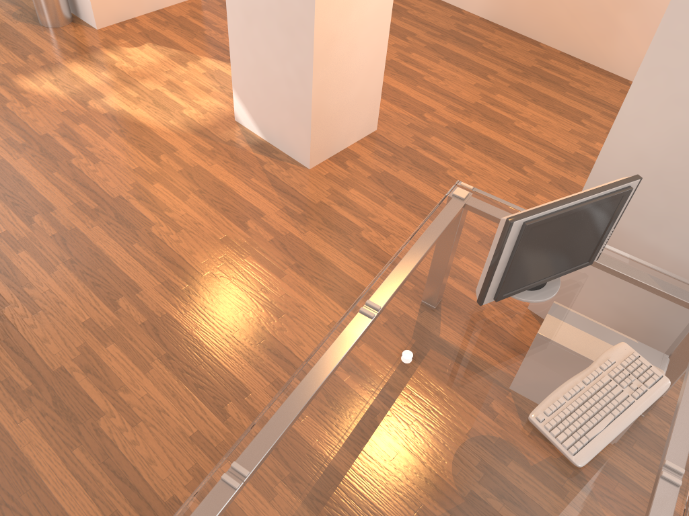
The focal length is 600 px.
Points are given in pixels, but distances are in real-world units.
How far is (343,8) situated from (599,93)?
2.40 metres

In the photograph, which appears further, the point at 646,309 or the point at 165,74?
the point at 165,74

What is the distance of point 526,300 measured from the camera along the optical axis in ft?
6.63

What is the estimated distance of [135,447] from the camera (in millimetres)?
2355

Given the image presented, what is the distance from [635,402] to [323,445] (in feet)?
3.05

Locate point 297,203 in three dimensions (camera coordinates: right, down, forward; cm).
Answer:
(-27, -31, 341)

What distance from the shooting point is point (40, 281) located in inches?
114

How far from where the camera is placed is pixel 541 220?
1.71 metres

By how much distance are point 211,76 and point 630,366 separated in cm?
348

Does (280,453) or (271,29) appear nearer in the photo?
(280,453)

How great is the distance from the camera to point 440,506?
153cm

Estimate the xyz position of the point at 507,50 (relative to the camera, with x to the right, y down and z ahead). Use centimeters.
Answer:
(134, -171, 489)

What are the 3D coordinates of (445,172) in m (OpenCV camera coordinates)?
(0.63, -0.53, 3.71)

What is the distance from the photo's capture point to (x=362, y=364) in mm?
1810

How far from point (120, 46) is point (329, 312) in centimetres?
296

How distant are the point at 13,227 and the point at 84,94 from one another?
1.30 meters

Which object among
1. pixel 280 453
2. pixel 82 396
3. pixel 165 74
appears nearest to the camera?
pixel 280 453

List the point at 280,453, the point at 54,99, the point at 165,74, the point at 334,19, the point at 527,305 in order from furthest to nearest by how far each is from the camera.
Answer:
1. the point at 165,74
2. the point at 54,99
3. the point at 334,19
4. the point at 527,305
5. the point at 280,453

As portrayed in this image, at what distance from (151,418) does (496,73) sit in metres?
3.59

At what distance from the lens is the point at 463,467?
5.27ft

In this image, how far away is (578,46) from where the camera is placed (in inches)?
190

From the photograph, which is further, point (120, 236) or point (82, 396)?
point (120, 236)

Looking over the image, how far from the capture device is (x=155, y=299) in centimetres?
287
